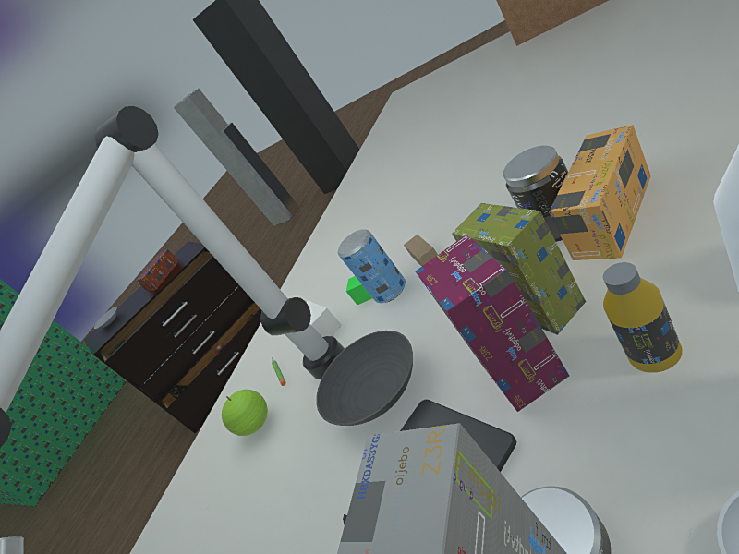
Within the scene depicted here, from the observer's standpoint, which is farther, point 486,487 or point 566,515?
point 566,515

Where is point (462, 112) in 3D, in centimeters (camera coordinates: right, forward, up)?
(24.1, 134.0, 42.8)

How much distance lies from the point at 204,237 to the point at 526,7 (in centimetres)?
116.2

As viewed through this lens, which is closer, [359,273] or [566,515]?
[566,515]

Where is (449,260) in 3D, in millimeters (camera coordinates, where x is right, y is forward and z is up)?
(87, 563, 18)

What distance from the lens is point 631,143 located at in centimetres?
70.0

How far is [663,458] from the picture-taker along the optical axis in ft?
1.528

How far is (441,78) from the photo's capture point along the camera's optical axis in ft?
5.426

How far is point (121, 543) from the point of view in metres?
2.132

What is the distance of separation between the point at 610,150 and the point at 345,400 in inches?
19.85

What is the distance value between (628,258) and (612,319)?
194mm

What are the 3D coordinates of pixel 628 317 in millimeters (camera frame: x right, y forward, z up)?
(246, 489, -38)

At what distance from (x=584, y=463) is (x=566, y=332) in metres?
0.173

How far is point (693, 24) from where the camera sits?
0.996 meters

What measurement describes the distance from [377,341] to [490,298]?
0.995 feet

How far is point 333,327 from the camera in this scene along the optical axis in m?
0.917

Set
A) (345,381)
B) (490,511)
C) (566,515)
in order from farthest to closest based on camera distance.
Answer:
(345,381)
(566,515)
(490,511)

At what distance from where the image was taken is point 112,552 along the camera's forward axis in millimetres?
2122

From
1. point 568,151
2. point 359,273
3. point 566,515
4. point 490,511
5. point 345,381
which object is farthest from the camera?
point 568,151

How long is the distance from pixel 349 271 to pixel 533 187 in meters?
0.454

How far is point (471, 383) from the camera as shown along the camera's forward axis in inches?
25.87

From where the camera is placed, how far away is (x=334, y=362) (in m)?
0.789

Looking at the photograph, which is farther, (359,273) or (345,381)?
(359,273)
